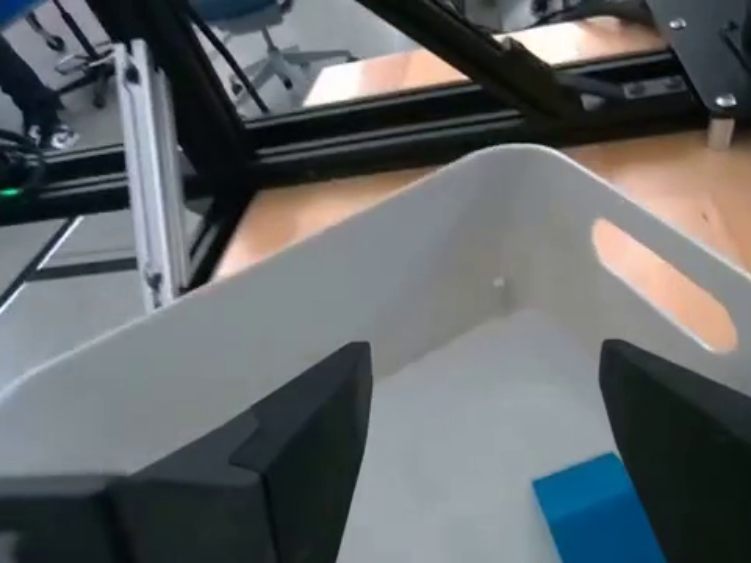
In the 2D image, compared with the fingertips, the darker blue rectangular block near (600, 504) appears lower.
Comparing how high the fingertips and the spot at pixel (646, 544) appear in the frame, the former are higher.
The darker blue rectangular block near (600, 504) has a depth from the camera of 15 cm.
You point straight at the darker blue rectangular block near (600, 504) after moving 4 cm right and 6 cm down.
